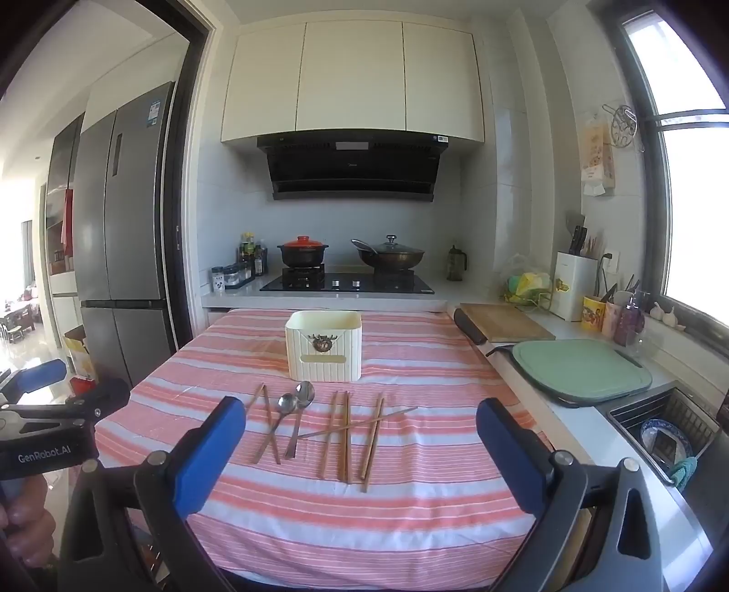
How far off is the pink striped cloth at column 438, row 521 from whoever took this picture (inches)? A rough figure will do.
I'd estimate 11 inches.
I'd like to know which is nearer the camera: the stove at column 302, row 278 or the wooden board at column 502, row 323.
It looks like the wooden board is nearer.
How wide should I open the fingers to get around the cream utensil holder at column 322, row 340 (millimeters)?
Somewhere near 157 millimeters.
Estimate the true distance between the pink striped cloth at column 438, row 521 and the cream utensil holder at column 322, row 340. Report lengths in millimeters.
Somewhere around 403 millimeters.
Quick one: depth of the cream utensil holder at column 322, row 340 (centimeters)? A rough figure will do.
57 centimeters from the camera.
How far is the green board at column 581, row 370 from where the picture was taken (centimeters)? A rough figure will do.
47 centimeters or so.
